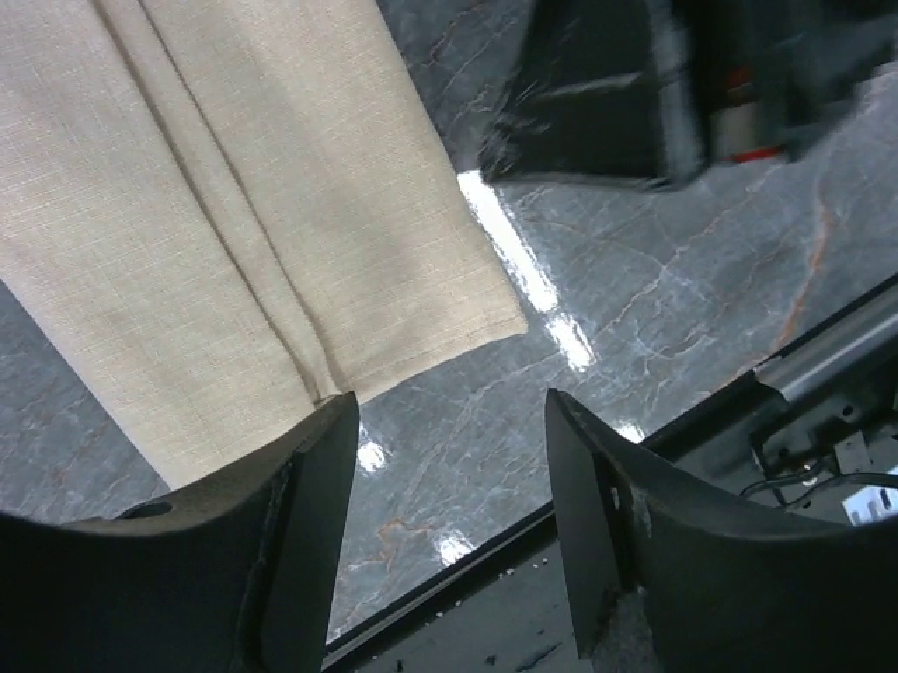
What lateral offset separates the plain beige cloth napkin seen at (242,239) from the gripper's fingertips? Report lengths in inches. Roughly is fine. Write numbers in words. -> left: three inches
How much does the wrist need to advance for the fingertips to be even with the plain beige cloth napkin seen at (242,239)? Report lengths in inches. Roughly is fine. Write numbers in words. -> three inches
